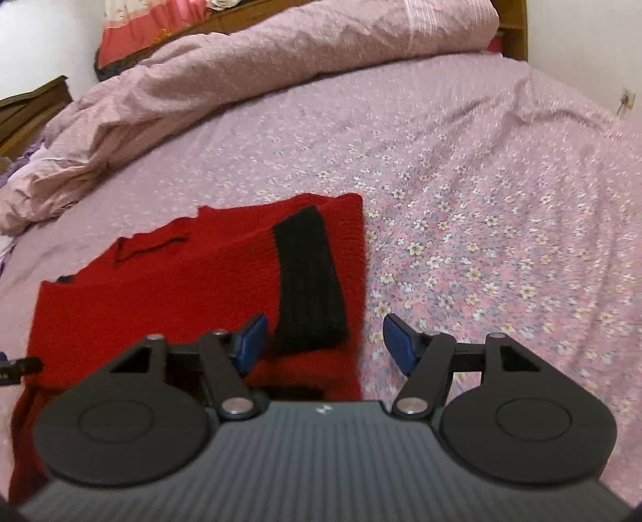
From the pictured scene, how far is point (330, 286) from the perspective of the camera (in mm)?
170

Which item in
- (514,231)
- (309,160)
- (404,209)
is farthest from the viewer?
(309,160)

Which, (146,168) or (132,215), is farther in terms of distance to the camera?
(146,168)

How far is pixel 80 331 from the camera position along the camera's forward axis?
21.5cm

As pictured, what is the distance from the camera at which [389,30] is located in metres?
0.510

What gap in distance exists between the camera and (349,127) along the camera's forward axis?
1.263 feet

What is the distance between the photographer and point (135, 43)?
1.655 metres

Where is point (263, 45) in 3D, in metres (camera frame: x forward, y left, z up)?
(0.499, 0.126, 0.410)

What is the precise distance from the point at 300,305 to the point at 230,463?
12.8 cm

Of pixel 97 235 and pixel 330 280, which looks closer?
pixel 330 280

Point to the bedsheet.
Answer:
(481, 200)

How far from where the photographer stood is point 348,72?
0.560 meters

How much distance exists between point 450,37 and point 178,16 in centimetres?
235.9

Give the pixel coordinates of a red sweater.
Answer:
(181,281)

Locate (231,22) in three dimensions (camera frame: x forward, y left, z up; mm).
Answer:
(1663, 689, 1654)

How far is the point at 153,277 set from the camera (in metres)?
0.247

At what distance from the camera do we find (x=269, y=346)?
0.520 ft

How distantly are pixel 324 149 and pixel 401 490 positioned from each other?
0.356 m

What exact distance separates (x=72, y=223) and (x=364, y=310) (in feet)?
2.088
